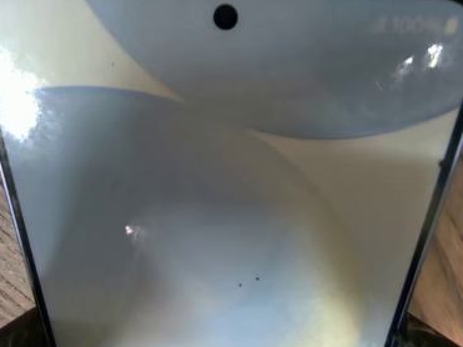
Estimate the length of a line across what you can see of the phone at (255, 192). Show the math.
True size ≈ 7.6 cm
Edges: (5, 187), (442, 196)
Size in pixels = √((442 - 5)² + (196 - 187)²) = 437 px
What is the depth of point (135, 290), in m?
0.081
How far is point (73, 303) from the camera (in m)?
0.084
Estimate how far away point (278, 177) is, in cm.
6.9
